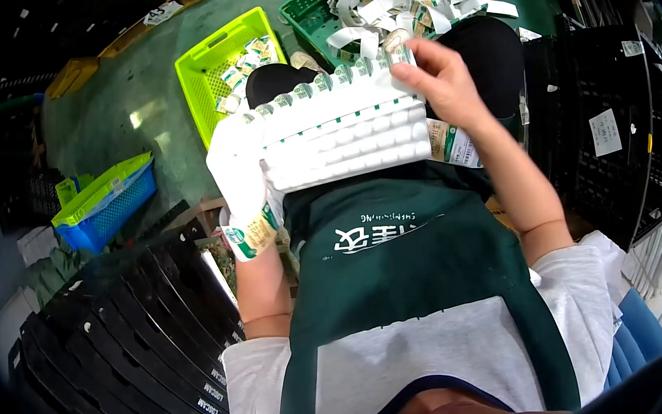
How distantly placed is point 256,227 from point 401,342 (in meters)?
0.197

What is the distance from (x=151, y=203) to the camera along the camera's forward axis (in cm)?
116.4

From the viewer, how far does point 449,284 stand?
0.619ft

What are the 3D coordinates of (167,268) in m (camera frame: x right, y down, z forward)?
(-0.297, 0.114, 0.369)

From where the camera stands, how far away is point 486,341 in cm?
15.1

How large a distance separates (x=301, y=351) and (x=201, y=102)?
960 mm

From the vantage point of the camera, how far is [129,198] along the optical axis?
0.863 meters

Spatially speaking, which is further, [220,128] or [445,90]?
[220,128]

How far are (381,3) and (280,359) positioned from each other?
98.2 centimetres

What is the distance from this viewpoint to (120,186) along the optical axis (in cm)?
78.9

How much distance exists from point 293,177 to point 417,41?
22.0 cm

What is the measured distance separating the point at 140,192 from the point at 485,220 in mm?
1304

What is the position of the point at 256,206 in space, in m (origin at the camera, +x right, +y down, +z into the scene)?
(-0.082, 0.000, 0.262)

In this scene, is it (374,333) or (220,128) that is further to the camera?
(220,128)

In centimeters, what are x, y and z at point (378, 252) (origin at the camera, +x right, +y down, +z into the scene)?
(5.0, 4.8, 25.5)

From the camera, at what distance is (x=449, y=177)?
36.4cm

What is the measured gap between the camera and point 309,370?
0.191 metres

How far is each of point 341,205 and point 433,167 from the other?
157mm

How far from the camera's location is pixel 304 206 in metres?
0.423

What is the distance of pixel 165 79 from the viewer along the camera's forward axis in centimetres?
86.3
